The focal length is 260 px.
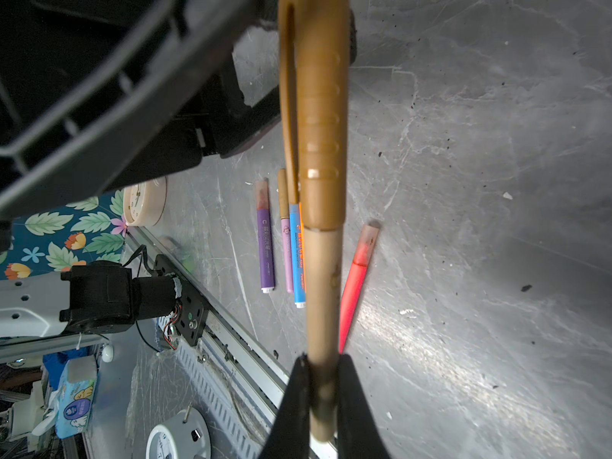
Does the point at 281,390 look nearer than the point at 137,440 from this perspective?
Yes

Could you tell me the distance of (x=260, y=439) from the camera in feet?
1.024

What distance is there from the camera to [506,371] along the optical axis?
0.172m

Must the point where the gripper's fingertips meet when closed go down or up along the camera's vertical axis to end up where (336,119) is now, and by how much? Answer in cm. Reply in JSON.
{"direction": "up", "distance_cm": 7.2}

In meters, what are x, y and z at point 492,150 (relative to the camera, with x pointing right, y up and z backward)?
(0.140, 0.056, -0.184)

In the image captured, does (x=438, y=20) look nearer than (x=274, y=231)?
Yes

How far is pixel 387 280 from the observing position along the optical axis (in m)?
0.230

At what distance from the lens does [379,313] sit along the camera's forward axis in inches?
9.18

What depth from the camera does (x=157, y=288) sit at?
43.1 centimetres

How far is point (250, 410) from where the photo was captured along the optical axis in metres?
0.328

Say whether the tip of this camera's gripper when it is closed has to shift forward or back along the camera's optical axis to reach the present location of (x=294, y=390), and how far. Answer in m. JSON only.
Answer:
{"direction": "back", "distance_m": 0.020}

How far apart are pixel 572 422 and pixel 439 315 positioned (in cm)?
8.8

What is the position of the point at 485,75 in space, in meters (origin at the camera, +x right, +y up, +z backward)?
(0.139, 0.112, -0.189)

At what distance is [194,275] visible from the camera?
45.0cm

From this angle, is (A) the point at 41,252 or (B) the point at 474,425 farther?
(A) the point at 41,252

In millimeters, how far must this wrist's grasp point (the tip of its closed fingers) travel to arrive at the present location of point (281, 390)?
243

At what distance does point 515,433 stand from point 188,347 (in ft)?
1.390

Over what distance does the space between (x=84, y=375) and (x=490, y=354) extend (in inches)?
34.96

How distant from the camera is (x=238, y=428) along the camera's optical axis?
1.111 ft

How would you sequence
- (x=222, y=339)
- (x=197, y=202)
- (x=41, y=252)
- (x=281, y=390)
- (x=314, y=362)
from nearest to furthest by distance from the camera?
(x=314, y=362) → (x=281, y=390) → (x=222, y=339) → (x=197, y=202) → (x=41, y=252)

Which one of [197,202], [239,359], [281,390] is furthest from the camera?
[197,202]

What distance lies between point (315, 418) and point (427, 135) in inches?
8.32

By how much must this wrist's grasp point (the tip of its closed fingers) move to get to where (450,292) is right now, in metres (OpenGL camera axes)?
(0.108, 0.002, -0.101)

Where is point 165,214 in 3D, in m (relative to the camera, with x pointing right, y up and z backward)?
(-0.285, 0.029, -0.545)

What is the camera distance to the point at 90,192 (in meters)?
0.072

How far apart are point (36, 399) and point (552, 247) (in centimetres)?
151.8

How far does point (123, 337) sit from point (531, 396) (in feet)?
2.401
